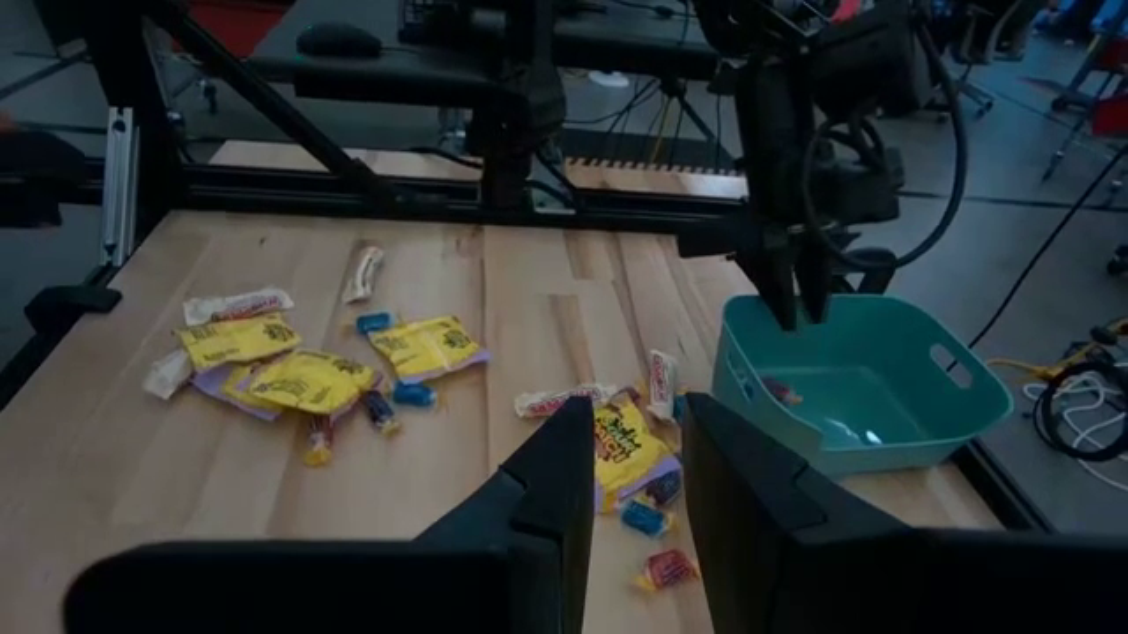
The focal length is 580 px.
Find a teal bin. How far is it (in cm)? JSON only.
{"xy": [890, 412], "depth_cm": 50.9}
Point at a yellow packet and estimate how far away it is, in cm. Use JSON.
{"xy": [244, 340], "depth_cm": 44.8}
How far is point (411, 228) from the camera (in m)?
0.65
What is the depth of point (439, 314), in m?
0.53
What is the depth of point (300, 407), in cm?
39.5
